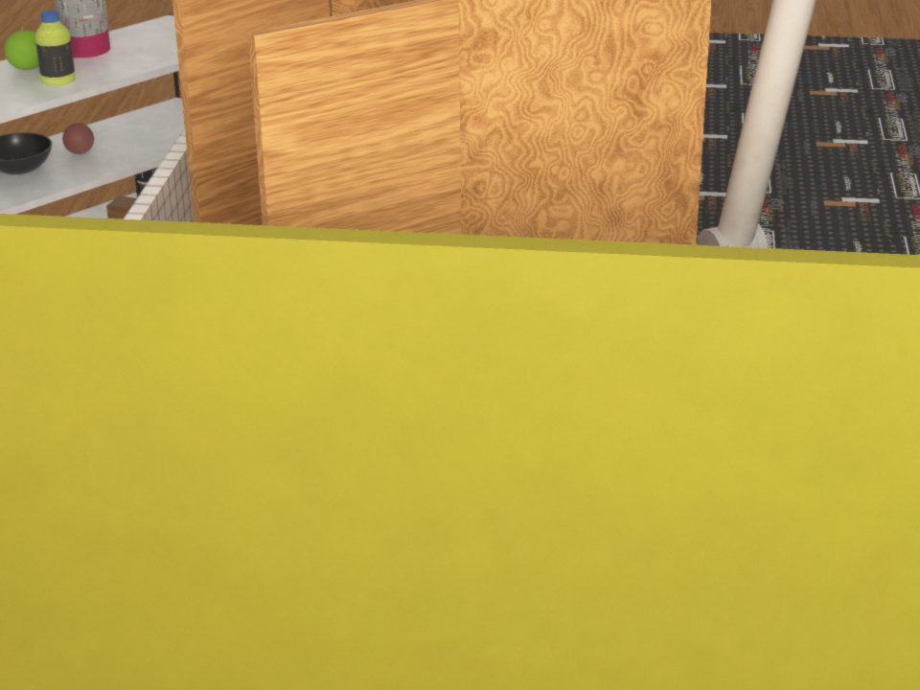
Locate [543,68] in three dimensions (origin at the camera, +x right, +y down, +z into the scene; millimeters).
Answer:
(79, -260, 1652)

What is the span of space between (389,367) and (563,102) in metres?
0.475

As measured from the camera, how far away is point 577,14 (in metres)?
1.638

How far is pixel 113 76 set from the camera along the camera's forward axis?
3.072 meters

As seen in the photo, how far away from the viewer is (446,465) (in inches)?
52.68

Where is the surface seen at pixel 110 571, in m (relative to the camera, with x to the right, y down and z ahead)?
(-0.285, 0.185, 1.430)

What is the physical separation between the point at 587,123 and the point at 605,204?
0.305ft

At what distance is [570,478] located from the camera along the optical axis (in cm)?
133.0

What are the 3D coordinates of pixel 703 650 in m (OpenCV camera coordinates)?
(0.194, 0.243, 1.395)

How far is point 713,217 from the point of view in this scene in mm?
2501

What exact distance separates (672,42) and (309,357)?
0.580 metres

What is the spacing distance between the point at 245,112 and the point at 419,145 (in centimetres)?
39.4

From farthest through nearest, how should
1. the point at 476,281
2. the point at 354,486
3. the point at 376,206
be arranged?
the point at 376,206, the point at 354,486, the point at 476,281

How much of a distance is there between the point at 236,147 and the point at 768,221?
86.3 cm

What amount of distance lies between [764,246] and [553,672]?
83.0 centimetres

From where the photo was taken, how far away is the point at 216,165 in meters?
1.954

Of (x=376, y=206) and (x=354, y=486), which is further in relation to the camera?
(x=376, y=206)

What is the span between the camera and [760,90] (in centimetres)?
194.8

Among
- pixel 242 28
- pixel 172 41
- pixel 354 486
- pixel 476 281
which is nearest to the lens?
pixel 476 281

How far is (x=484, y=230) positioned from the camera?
1.712m

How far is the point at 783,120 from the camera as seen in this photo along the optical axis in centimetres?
197.7
